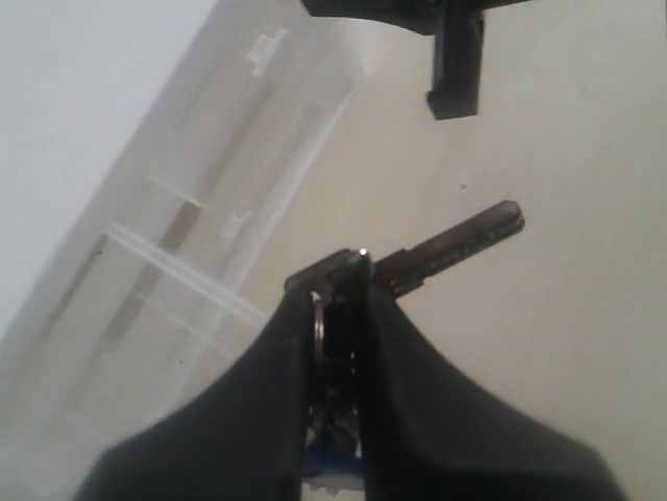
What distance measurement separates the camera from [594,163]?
0.403 metres

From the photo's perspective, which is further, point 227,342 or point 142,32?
point 227,342

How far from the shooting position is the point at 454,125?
1.444 feet

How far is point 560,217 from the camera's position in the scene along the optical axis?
398 mm

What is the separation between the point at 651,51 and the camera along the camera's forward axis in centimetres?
41.6

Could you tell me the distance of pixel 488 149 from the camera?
0.427 m

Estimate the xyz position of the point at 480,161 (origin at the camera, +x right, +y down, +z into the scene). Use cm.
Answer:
(12.4, -5.5, 42.6)

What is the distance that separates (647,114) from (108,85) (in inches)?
15.19

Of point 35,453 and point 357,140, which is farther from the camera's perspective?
point 357,140

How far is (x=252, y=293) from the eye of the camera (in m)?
0.440

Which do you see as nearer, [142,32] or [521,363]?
[142,32]

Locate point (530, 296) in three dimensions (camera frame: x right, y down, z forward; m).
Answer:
(0.150, 0.052, 0.388)

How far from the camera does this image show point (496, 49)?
1.477 feet

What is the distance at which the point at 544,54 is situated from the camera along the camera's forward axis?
438 millimetres

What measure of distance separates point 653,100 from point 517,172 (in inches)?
4.57

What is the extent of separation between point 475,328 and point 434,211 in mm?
99

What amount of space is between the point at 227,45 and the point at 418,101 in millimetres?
234

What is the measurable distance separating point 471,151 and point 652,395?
0.716ft

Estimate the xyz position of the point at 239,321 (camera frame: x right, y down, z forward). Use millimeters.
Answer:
(-78, 80, 433)

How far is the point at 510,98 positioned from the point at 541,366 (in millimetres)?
218

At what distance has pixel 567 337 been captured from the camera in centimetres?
37.4
